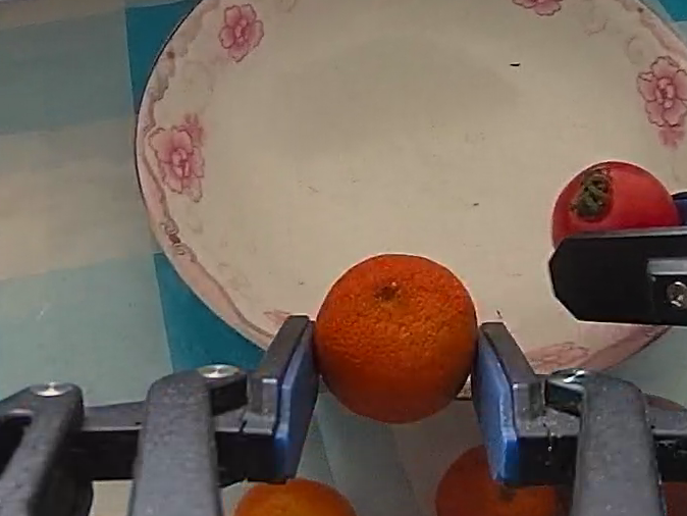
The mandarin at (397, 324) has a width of 3.0 cm.
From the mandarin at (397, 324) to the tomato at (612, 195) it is 5.6 cm.
